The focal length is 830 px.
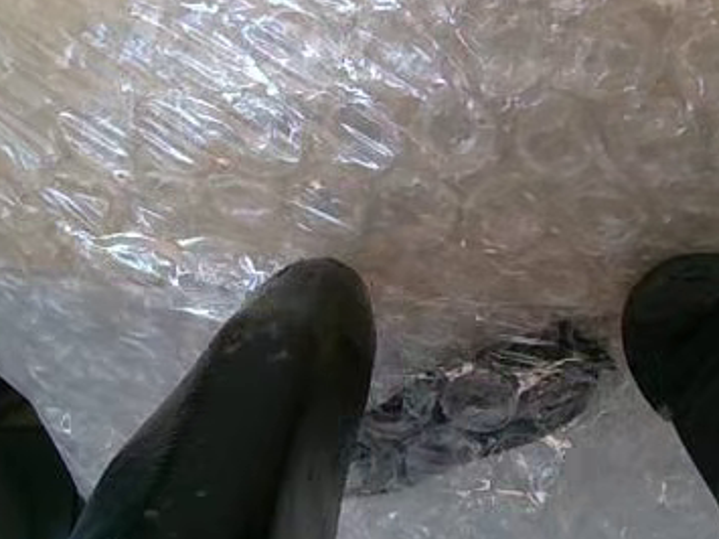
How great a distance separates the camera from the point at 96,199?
0.112 m

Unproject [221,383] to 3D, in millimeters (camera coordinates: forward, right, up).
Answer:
(69, -11, -9)

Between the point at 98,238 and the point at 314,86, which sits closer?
the point at 314,86

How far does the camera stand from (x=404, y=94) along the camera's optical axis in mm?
90

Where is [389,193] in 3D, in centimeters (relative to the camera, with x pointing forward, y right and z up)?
(9.8, 0.4, 0.9)

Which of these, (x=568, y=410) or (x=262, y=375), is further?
(x=568, y=410)

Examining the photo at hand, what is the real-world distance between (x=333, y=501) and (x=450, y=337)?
3.4 centimetres

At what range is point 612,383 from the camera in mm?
105

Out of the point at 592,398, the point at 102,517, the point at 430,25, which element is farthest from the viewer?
the point at 592,398

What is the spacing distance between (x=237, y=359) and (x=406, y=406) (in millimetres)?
47

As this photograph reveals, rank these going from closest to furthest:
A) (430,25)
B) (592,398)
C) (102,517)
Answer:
(102,517) < (430,25) < (592,398)

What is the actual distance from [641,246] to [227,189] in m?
0.051

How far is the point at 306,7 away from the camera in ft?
0.295

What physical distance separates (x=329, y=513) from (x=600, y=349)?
44 millimetres

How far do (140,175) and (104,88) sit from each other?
0.011m

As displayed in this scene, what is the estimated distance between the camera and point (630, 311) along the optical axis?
9.3 cm

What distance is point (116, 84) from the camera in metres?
0.100

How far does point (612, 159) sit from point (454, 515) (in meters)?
0.062

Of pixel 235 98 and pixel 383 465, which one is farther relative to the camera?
pixel 383 465

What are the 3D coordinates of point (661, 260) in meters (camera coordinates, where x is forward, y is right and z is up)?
(0.094, 0.036, 0.001)

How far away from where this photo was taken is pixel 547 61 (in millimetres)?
84

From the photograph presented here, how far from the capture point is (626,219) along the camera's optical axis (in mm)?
92

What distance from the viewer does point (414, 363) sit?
11.1 cm
